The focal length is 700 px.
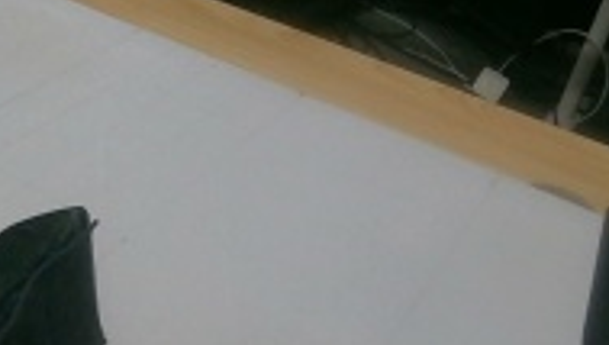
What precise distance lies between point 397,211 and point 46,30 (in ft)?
0.821

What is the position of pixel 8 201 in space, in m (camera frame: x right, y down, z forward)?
(-0.134, 0.013, 0.312)

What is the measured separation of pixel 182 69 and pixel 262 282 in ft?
0.566

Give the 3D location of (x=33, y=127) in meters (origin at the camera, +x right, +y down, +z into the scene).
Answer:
(-0.139, -0.023, 0.359)

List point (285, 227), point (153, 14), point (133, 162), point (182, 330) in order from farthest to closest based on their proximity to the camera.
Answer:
point (153, 14)
point (133, 162)
point (285, 227)
point (182, 330)

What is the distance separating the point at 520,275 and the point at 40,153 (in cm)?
23.4

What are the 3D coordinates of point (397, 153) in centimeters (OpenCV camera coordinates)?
(4.9, -1.0, 37.3)

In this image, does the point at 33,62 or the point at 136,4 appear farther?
the point at 136,4

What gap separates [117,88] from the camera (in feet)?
1.290

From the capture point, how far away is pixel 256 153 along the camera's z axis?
1.182 ft

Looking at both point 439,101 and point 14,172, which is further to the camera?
point 439,101

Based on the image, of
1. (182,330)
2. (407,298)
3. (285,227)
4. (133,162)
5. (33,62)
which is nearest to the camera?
(182,330)

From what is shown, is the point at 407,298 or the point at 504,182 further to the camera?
the point at 504,182

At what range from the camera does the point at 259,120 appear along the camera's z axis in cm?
38.3

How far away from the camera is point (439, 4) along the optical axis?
1891mm

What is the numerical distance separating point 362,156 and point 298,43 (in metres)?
0.151

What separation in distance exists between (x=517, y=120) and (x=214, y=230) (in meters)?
0.223

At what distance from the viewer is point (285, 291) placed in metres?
0.288

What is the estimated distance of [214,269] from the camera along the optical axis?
0.294m

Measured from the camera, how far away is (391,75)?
0.470m

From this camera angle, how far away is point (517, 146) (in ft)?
1.379

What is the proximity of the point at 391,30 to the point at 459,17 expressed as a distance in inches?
7.52

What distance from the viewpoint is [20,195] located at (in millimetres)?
317
